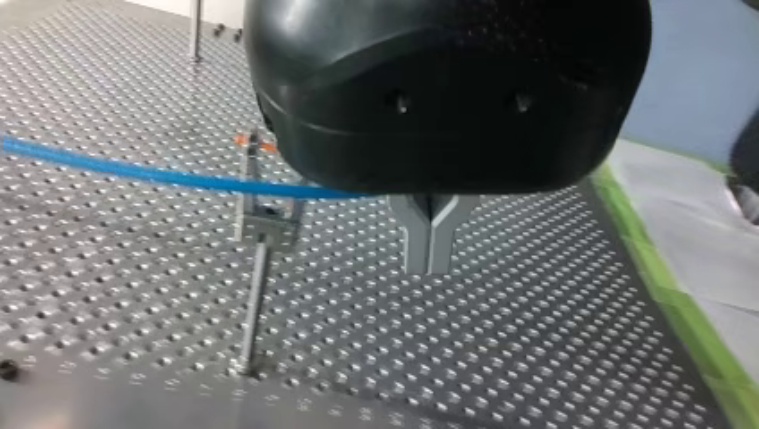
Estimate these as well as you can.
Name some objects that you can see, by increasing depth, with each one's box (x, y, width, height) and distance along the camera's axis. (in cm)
metal clamp stand: [236, 130, 68, 245], 28.6 cm
metal post: [240, 236, 30, 139], 30.1 cm
green tape: [593, 164, 166, 265], 46.4 cm
metal post: [190, 0, 12, 61], 70.0 cm

